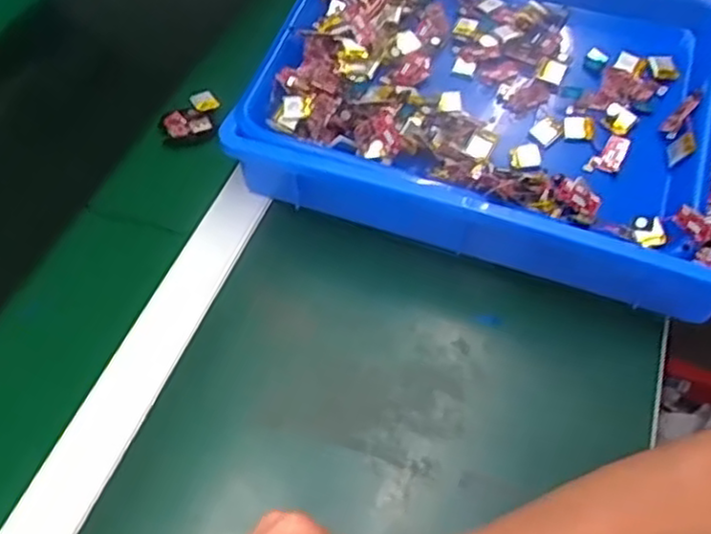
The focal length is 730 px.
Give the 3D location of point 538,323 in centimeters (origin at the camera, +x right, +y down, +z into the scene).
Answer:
(12.5, 3.9, 50.7)

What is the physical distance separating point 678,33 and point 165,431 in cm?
49.0

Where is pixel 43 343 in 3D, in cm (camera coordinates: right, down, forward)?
(-25.3, 6.2, 58.2)

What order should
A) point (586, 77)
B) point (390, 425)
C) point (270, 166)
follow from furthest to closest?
point (586, 77), point (270, 166), point (390, 425)

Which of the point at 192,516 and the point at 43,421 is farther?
the point at 43,421

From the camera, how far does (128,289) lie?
1.879 ft

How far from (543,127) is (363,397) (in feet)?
0.81

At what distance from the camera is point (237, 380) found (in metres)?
0.47

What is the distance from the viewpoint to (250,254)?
1.729 ft

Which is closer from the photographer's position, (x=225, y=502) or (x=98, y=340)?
(x=225, y=502)

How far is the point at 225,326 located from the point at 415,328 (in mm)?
130

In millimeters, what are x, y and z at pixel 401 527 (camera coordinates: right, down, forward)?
(26, 146, 411)

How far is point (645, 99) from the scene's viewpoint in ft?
1.85

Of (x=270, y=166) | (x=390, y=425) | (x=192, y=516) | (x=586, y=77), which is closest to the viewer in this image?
(x=192, y=516)

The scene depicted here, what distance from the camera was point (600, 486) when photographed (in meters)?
0.40

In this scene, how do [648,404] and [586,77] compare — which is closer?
[648,404]

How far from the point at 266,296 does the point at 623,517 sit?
0.26 m

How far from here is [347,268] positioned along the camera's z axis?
1.769 feet

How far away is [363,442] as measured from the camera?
0.45 metres

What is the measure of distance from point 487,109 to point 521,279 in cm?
13.7

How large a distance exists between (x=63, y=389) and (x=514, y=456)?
0.37m

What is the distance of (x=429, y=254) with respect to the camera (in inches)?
21.39

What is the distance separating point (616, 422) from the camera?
43.6 centimetres
